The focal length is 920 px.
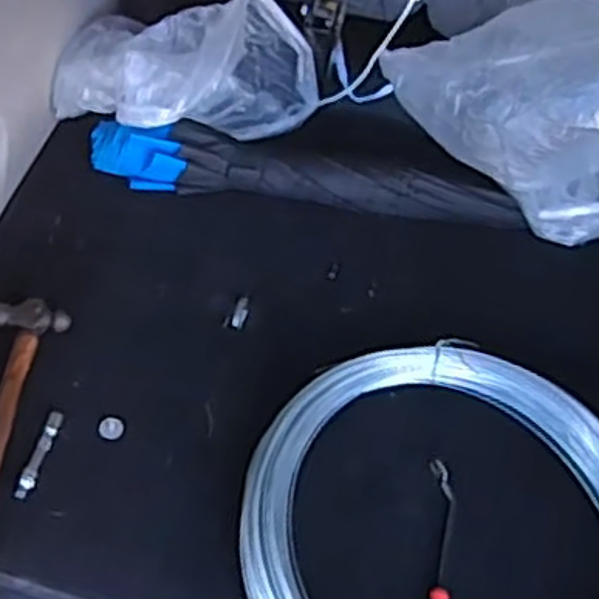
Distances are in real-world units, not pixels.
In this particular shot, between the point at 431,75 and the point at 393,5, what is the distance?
6.94 inches

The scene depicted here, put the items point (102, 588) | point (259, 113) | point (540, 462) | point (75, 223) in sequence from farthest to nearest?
1. point (259, 113)
2. point (75, 223)
3. point (540, 462)
4. point (102, 588)

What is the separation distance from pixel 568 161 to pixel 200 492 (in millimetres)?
590

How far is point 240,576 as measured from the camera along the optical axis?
92.7cm

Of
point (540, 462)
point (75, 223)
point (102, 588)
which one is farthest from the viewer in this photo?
point (75, 223)

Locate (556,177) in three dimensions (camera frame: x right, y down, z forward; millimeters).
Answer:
(317, -153, 1144)

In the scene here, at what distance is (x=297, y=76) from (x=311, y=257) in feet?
0.942

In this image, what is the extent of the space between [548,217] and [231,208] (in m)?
0.397

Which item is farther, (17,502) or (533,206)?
(533,206)

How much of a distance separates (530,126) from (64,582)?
708 millimetres

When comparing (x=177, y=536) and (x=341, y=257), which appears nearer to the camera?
(x=177, y=536)

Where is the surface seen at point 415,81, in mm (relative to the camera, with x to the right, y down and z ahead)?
(149, -281, 1164)

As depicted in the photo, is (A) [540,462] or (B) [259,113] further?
(B) [259,113]

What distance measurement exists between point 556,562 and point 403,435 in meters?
0.189

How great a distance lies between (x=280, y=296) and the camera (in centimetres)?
113.4

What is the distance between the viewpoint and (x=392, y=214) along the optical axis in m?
1.178

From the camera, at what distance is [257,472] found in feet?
3.131

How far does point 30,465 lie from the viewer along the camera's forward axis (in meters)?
0.953

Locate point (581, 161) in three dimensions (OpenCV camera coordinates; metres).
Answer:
(0.344, -0.170, 1.133)

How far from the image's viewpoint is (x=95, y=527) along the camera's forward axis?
37.05 inches

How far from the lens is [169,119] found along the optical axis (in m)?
1.110

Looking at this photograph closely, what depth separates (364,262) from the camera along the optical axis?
1.152m

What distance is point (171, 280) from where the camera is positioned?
112.9cm
